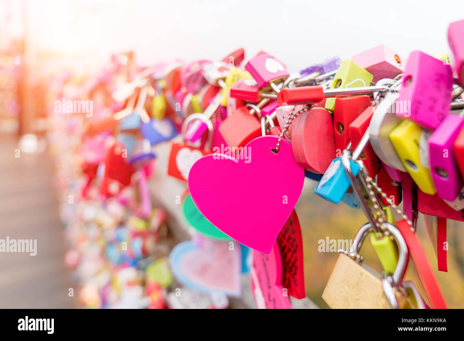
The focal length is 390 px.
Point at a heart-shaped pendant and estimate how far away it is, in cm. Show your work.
Position in the image: (248, 191)
Edges: (196, 206), (303, 174)
Size in pixels = sqrt((303 - 196)**2 + (206 - 174)**2) = 112 px
True size ~ 8.3 cm
Distance = focal length * true size / size in pixels = 390 * 8.3 / 112 = 28.9 cm
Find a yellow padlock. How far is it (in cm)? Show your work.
Position in the image: (411, 154)
Edges: (400, 123), (428, 194)
Size in pixels = sqrt((428 - 400)**2 + (194 - 123)**2) = 76 px
True size ~ 4.3 cm
Distance = focal length * true size / size in pixels = 390 * 4.3 / 76 = 22.1 cm
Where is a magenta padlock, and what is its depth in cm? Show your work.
Position in the image: (426, 90)
Edges: (425, 127), (426, 53)
Size in pixels = sqrt((426 - 425)**2 + (127 - 53)**2) = 74 px
True size ~ 4.1 cm
Distance = focal length * true size / size in pixels = 390 * 4.1 / 74 = 21.6 cm
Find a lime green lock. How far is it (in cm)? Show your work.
Position in the image: (386, 246)
Edges: (383, 207), (388, 273)
Size in pixels = sqrt((388 - 383)**2 + (273 - 207)**2) = 66 px
True size ~ 4.0 cm
Distance = focal length * true size / size in pixels = 390 * 4.0 / 66 = 23.6 cm
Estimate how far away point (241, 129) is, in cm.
32.1
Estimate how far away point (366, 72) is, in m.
0.28
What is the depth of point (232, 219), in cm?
29.4
